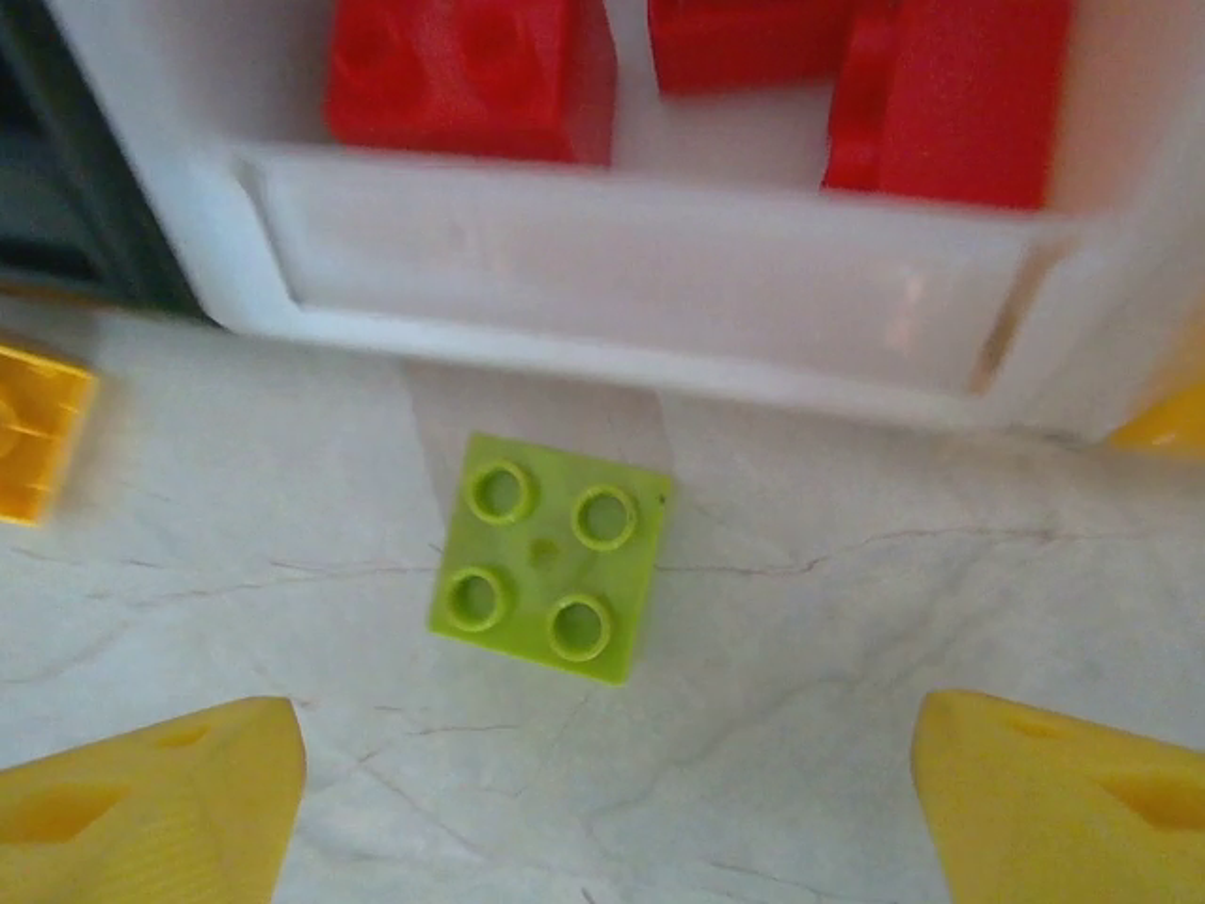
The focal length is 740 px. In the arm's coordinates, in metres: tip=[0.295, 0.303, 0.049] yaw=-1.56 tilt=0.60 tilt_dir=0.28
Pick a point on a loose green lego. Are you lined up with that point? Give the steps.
Loose green lego: at (552, 558)
Spot straight below the gripper: (639, 684)
Gap right in the image ≈ -0.010 m
Gap up in the image ≈ 0.022 m
Image right, in the arm's axes = (cos(yaw), sin(yaw)) = (cos(-1.56), sin(-1.56)) = (0.011, -1.000)
Image up, in the arm's axes = (-sin(yaw), cos(yaw)) = (1.000, 0.011)
Move = gap right × image right + gap up × image up = -0.010 × (0.011, -1.000) + 0.022 × (1.000, 0.011) = (0.022, 0.010) m
New position = tip + move = (0.295, 0.303) + (0.022, 0.010) = (0.317, 0.313) m
Distance to move = √(0.022² + 0.010²) = 0.024 m
Lined up (within 0.02 m)? 0.024 ≥ 0.02, so no
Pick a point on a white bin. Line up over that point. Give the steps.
White bin: at (641, 257)
Spot straight below the gripper: (639, 684)
Gap right in the image ≈ 0.008 m
Gap up in the image ≈ 0.058 m
Image right, in the arm's axes = (cos(yaw), sin(yaw)) = (cos(-1.56), sin(-1.56)) = (0.011, -1.000)
Image up, in the arm's axes = (-sin(yaw), cos(yaw)) = (1.000, 0.011)
Move = gap right × image right + gap up × image up = 0.008 × (0.011, -1.000) + 0.058 × (1.000, 0.011) = (0.058, -0.007) m
New position = tip + move = (0.295, 0.303) + (0.058, -0.007) = (0.353, 0.296) m
Distance to move = √(0.058² + (-0.007)²) = 0.058 m
Lined up before the move (within 0.02 m)? 0.058 ≥ 0.02, so no
